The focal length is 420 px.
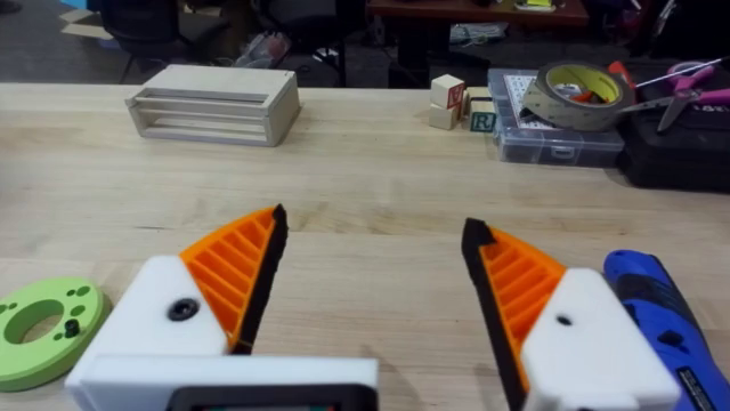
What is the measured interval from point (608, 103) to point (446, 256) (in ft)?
0.87

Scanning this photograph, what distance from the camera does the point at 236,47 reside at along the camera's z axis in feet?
9.23

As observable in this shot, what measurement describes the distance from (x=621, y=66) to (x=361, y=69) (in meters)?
2.46

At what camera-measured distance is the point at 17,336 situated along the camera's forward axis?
31.2 centimetres

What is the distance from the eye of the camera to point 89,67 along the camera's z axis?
289.2cm

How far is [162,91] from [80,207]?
6.99 inches

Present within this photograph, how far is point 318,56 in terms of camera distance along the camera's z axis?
9.411ft

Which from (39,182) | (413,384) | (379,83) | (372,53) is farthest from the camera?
(372,53)

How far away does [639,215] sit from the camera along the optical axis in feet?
1.37

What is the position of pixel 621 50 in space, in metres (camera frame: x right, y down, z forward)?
(1.806, -1.071, 3.001)

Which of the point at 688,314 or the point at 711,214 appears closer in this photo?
the point at 688,314

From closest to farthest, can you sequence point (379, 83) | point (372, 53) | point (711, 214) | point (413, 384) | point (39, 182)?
point (413, 384) → point (711, 214) → point (39, 182) → point (379, 83) → point (372, 53)

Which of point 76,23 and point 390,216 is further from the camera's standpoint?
point 76,23

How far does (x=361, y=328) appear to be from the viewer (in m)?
0.32

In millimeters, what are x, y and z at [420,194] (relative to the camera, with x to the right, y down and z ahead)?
(53, -5, 444)

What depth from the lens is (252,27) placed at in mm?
2887

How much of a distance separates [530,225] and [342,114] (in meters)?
0.30

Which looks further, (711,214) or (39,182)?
(39,182)

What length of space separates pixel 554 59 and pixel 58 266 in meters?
3.13

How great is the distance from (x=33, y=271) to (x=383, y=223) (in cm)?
31.7

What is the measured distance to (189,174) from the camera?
0.48m

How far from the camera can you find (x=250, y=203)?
1.430 feet

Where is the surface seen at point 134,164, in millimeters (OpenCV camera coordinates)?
(-279, -41, 493)
